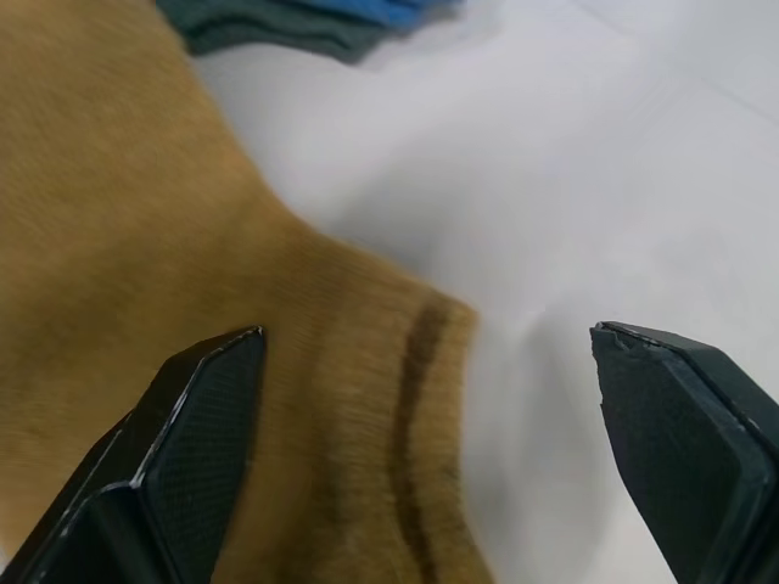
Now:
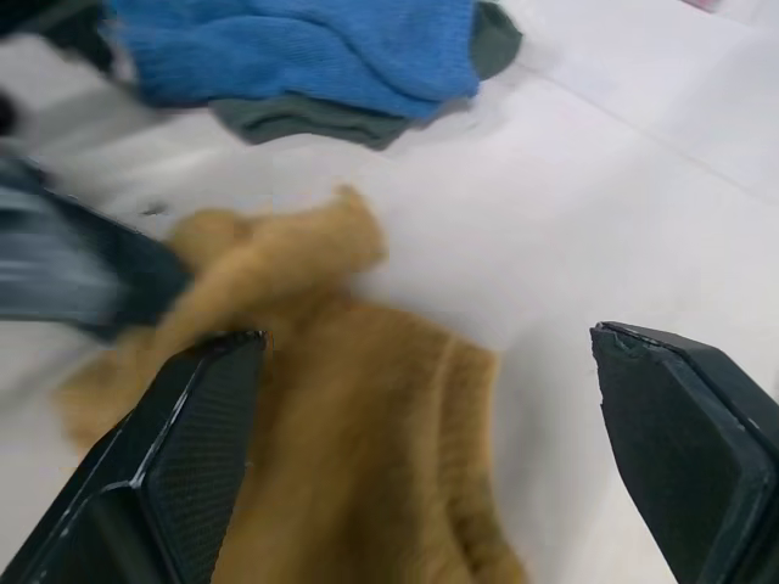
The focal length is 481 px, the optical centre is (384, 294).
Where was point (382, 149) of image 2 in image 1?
[354, 62]
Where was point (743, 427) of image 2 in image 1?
on the gripper
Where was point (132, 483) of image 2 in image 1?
on the gripper
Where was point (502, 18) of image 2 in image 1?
out of view
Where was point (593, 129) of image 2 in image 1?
[592, 47]
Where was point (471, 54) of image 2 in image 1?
out of view
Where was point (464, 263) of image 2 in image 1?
[452, 197]
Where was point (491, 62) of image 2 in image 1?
out of view
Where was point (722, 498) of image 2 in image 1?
on the gripper
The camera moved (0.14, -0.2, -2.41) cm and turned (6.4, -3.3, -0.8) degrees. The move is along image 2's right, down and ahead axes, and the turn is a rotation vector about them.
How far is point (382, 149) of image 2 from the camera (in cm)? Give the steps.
Same point in image 1: (354, 62)
Lens distortion: small
Corrected for the turn = (354, 62) rotated by (-6.4, 3.3, 0.8) degrees = (385, 125)
Disparity in y = 125 - 149 = -24 px
Pixels from centre = 125 - 294 = -169 px
Depth = (focal length × move down - pixels from centre × move ahead) / disparity = (481 × (-0.2) - (-169) × (-2.41)) / (-24) = (-96.2 - 407.29) / (-24) = -503.49 / (-24) = 21.0 cm
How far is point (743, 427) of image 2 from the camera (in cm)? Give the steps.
Same point in image 1: it moves with the camera, so can't triangulate
Depth by eye ≈ 6.0 cm
